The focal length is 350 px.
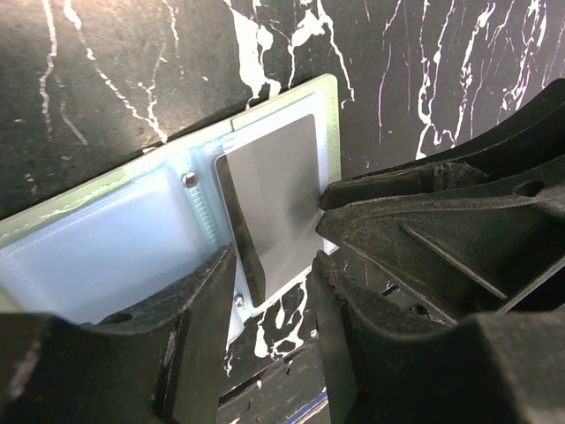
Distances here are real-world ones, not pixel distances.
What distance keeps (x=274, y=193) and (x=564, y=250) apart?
0.113 meters

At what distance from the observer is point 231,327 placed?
0.584 ft

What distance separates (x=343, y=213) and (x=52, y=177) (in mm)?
108

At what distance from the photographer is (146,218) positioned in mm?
128

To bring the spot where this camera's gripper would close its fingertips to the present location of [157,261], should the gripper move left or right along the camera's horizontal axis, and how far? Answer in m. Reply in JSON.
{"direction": "left", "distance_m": 0.045}

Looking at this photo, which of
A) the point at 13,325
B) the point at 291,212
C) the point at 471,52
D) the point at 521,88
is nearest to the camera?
the point at 13,325

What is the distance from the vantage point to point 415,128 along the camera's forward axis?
228 millimetres

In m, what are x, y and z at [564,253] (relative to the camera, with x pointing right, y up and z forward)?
(0.102, -0.014, 0.121)

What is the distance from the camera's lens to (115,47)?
4.19 inches

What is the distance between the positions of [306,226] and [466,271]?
7.8 centimetres

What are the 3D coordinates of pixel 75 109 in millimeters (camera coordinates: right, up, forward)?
(-62, 32, 106)

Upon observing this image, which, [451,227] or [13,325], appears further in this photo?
[451,227]

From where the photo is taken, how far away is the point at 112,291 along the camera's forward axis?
12.8 cm

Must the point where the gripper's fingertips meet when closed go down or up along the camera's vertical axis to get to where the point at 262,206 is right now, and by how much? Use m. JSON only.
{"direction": "up", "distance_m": 0.023}

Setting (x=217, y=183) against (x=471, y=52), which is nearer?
(x=217, y=183)

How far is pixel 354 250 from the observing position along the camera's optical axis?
0.501 ft

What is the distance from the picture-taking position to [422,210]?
135 mm

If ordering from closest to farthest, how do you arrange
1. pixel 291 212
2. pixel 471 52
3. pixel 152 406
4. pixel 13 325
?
pixel 13 325 → pixel 152 406 → pixel 291 212 → pixel 471 52

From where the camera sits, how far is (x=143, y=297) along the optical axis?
0.137 metres

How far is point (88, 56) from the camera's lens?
0.103 m

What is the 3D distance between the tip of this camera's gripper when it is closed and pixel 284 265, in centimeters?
3.7

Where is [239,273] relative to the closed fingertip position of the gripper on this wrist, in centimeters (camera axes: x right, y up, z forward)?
(-1.6, -0.9, 1.7)

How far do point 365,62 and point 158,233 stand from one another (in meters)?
0.133

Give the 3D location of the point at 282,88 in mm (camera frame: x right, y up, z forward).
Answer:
(3, 55, 151)

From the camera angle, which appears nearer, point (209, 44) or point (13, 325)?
point (13, 325)

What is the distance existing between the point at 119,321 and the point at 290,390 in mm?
210
